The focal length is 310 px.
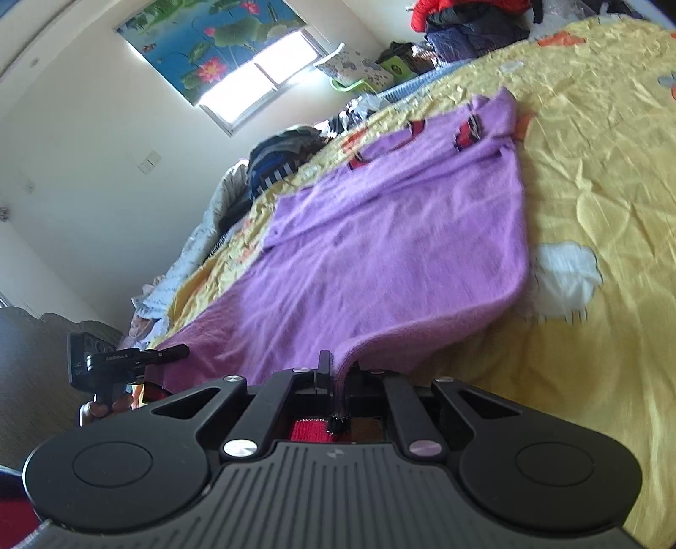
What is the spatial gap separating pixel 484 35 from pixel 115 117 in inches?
97.30

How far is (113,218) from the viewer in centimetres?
192.7

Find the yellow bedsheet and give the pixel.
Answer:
[599, 178]

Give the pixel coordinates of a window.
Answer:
[262, 80]

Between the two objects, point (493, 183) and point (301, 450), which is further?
point (493, 183)

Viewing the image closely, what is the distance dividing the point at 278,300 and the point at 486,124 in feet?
1.15

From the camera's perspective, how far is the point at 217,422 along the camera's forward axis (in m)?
0.07

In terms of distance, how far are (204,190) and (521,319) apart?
2.40m

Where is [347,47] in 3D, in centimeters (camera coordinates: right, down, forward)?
(11.5, -188.1, 200.2)

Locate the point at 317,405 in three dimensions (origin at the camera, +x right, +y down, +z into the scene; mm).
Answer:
(-5, 38, 92)

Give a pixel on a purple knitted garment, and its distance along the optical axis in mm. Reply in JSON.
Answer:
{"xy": [392, 253], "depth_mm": 293}

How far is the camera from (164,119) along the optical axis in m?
1.90

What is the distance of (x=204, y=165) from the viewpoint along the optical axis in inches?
83.76

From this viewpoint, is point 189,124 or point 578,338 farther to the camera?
point 189,124

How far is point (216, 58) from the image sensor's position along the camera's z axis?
6.188ft

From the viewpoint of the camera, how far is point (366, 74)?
196.7 cm

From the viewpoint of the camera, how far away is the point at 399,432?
6.2cm

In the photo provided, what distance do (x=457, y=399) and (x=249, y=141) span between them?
2.50 metres

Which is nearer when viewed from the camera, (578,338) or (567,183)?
(578,338)

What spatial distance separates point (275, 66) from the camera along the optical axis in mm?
2123
